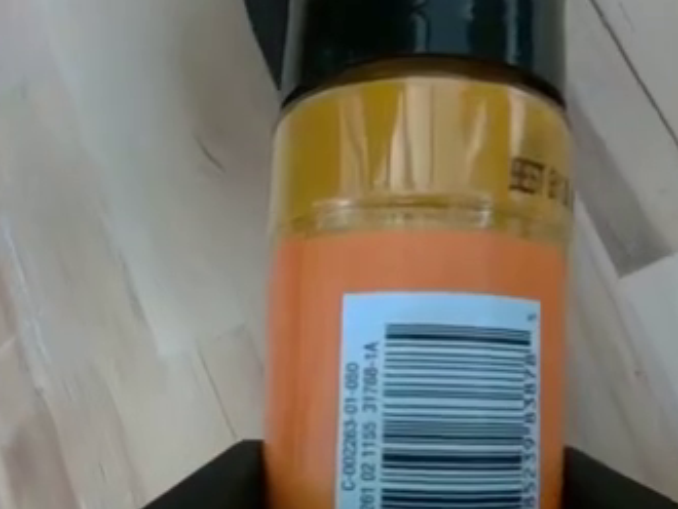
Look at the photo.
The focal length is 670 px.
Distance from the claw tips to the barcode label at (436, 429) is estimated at 30 mm.
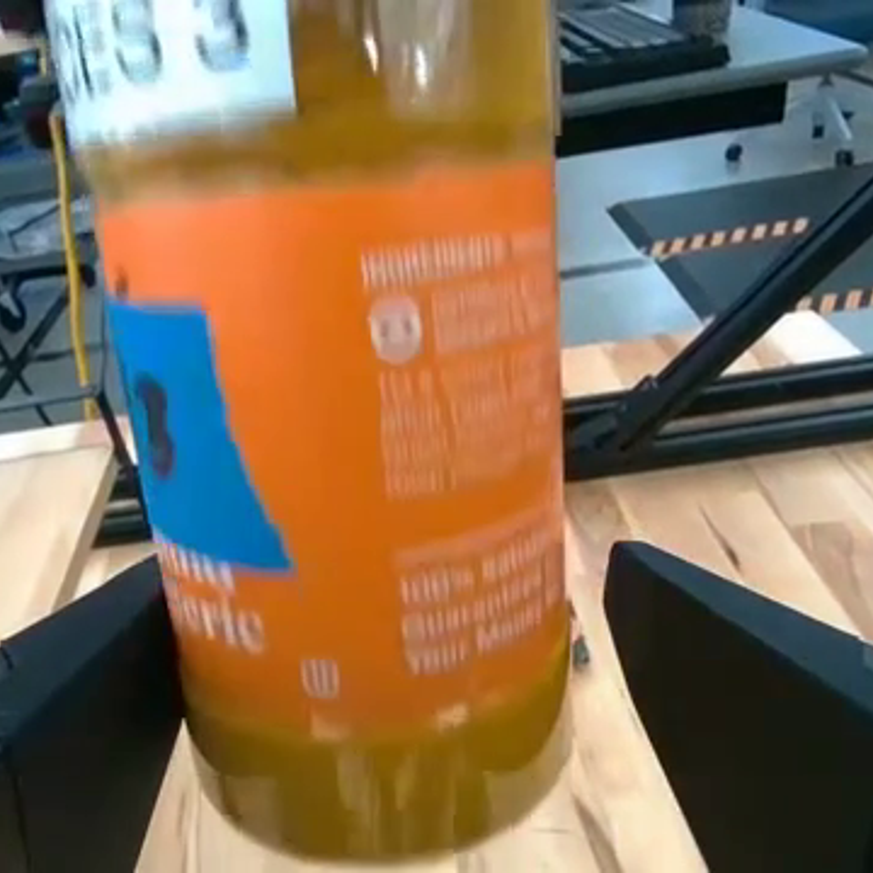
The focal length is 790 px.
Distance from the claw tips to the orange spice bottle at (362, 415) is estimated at 48 mm.
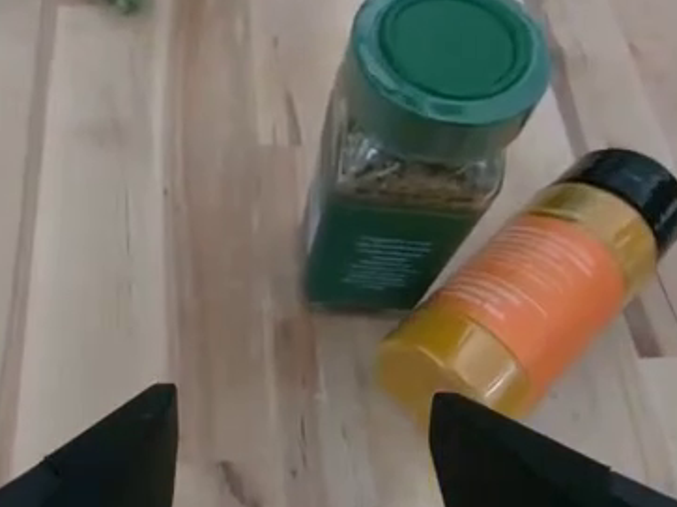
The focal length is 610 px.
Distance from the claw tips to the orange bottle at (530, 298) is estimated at 101 mm.
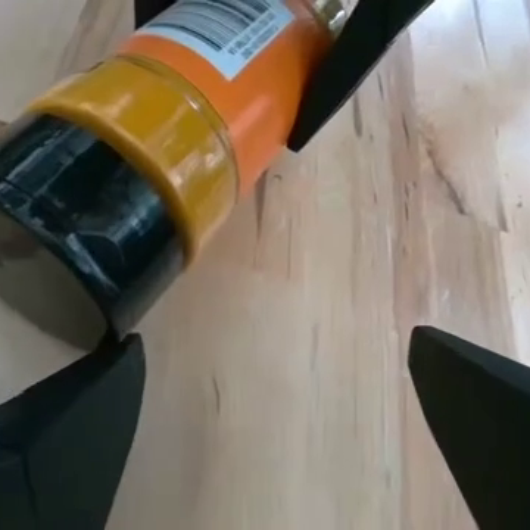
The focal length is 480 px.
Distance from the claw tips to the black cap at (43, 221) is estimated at 59 mm.
